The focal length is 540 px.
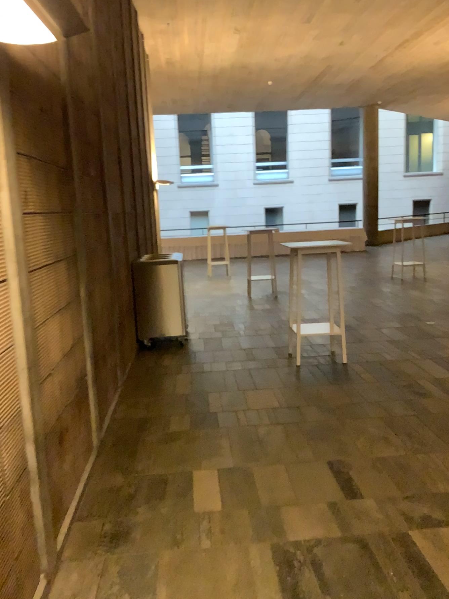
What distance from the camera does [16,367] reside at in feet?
6.60

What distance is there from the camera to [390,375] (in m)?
4.75

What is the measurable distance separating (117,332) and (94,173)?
146 centimetres

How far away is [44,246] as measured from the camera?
100 inches

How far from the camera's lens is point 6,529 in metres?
1.91

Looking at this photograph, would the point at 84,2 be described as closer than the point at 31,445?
Yes

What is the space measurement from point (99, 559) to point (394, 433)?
2.07m

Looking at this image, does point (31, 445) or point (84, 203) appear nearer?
point (31, 445)

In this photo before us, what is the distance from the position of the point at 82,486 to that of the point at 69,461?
0.23m

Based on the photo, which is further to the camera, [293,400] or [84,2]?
[293,400]

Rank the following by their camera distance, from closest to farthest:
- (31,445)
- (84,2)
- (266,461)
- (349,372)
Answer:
(84,2), (31,445), (266,461), (349,372)

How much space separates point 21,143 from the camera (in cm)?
227

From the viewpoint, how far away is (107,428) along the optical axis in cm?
396

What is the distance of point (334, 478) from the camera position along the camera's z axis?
308 cm

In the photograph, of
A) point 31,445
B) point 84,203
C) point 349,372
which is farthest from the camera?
point 349,372

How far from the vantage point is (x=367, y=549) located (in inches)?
96.5

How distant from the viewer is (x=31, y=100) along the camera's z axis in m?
2.45

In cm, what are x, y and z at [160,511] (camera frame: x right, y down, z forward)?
(-33, 111, 284)

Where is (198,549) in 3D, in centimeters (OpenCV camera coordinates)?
(-12, 115, 251)

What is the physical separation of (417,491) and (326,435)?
32.7 inches

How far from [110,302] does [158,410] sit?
1000 mm

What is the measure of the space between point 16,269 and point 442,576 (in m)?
2.13

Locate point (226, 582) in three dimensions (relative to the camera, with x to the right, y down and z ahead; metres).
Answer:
(0.01, 1.19, 2.29)
